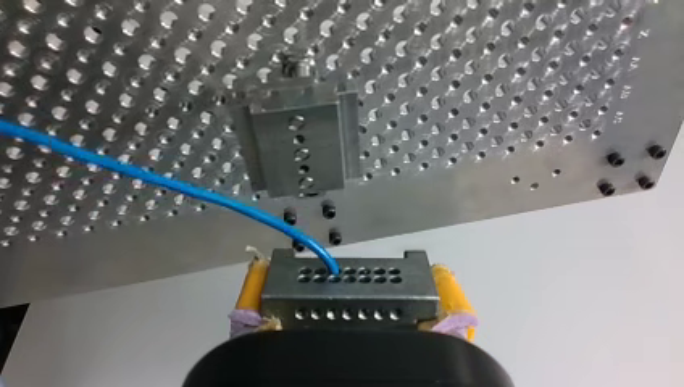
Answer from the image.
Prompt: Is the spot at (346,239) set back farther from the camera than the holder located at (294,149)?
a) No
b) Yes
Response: b)

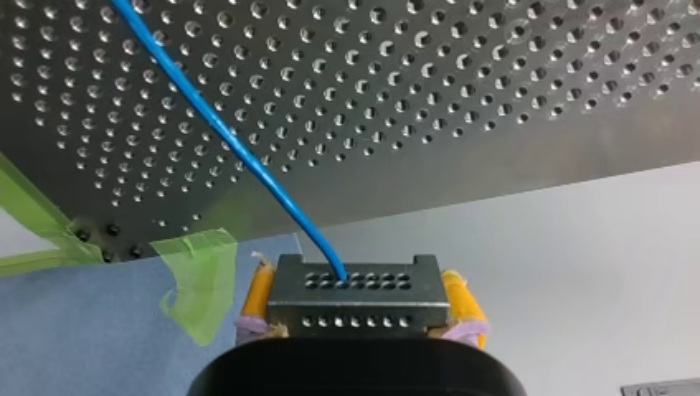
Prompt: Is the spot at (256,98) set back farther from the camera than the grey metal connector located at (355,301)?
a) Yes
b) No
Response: a)

